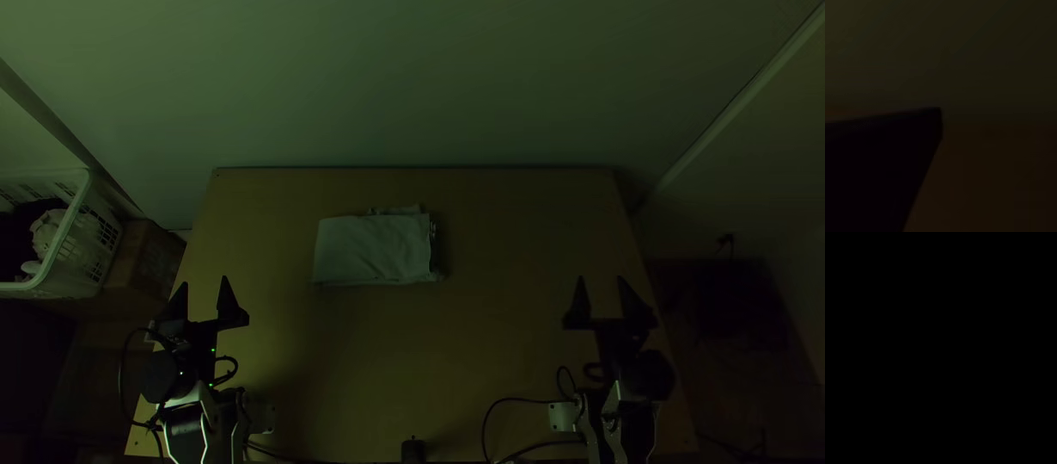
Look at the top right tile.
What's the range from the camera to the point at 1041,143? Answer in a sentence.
Seen from the camera, the point at 1041,143 lies at a depth of 0.527 metres.
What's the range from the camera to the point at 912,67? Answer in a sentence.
Seen from the camera, the point at 912,67 lies at a depth of 0.644 metres.
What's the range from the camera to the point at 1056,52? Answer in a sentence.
Seen from the camera, the point at 1056,52 lies at a depth of 0.565 metres.
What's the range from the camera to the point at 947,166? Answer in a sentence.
Seen from the camera, the point at 947,166 lies at a depth of 0.476 metres.
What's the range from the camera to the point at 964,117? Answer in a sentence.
Seen from the camera, the point at 964,117 lies at a depth of 0.653 metres.
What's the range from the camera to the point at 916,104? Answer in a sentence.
Seen from the camera, the point at 916,104 lies at a depth of 0.668 metres.
